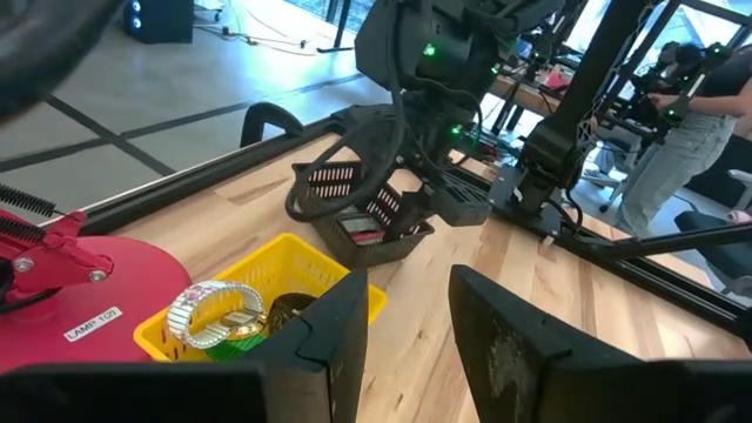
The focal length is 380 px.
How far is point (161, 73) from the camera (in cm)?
269.0
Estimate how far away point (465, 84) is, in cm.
30.8
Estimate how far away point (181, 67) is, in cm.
286.8
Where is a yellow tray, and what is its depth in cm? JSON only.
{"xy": [286, 268], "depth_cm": 35.3}
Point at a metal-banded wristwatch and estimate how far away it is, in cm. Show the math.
Position in the image: (239, 324)
Endpoints: (206, 282), (223, 339)
Size in pixels = √((223 - 206)² + (339 - 282)²) = 59 px
Physical size ≈ 4.3 cm
Depth = focal length · physical size / size in pixels = 380 · 4.3 / 59 = 27.7 cm
